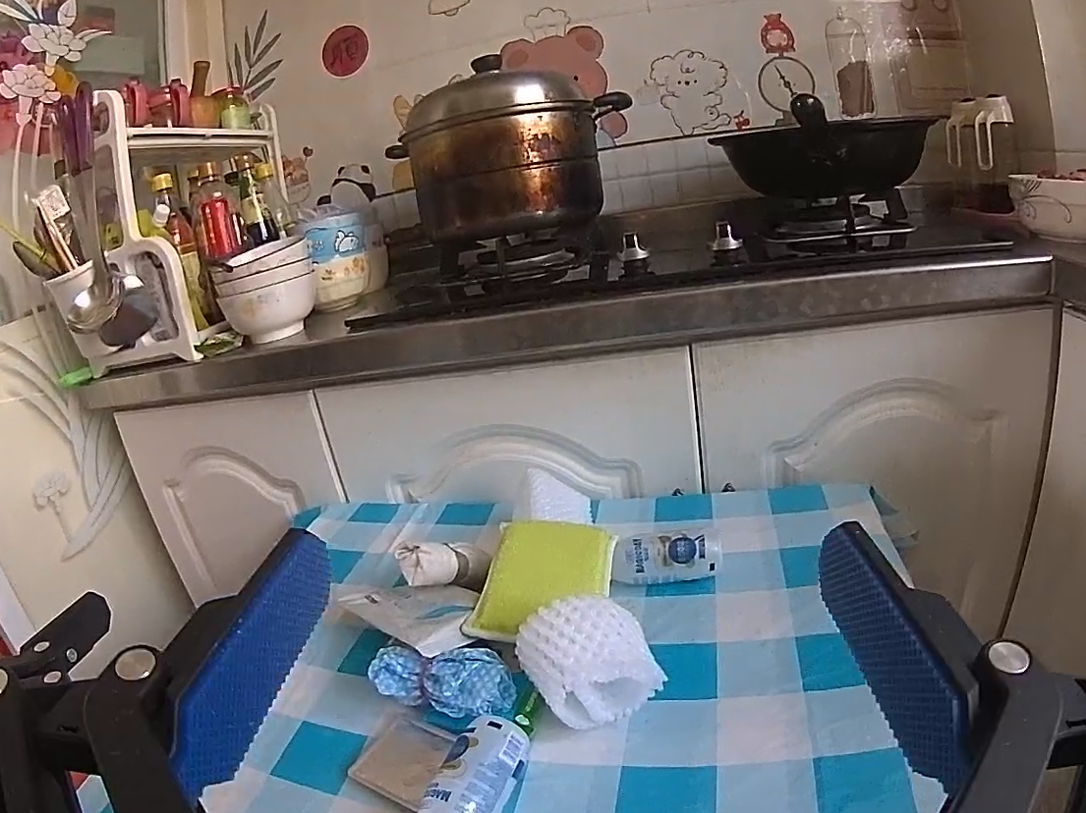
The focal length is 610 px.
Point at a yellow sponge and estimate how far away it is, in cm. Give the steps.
Location: (543, 562)
Edges: (487, 575), (607, 590)
Apparent size = √((607 - 487)² + (590 - 575)²) = 121 px
Actual size ≈ 8.6 cm
Distance from the camera = focal length · actual size / apparent size = 610 · 8.6 / 121 = 43.4 cm
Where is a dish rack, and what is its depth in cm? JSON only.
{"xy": [123, 149], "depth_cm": 57.1}
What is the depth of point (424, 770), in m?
0.296
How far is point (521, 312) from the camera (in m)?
0.544
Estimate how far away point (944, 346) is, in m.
0.522
